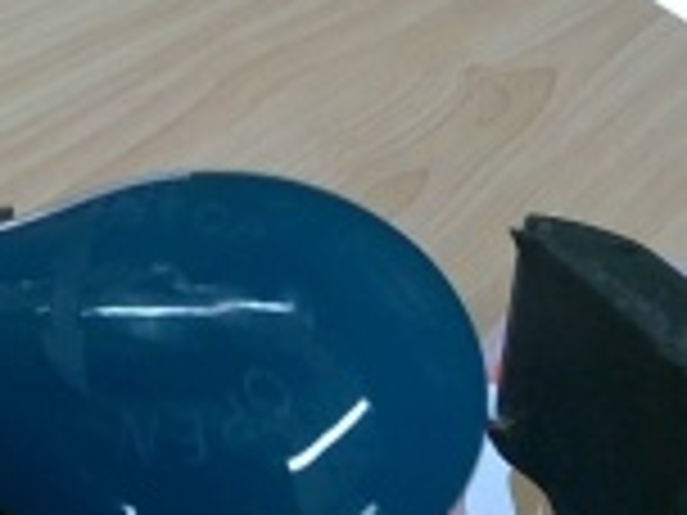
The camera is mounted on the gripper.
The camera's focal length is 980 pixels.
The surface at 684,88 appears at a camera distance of 0.33 m.
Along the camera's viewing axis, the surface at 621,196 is 0.30 m out.
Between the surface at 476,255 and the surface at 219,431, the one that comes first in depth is the surface at 219,431.
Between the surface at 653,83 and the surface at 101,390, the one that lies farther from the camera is the surface at 653,83.
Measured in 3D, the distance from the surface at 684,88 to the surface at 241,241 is 0.30 m.
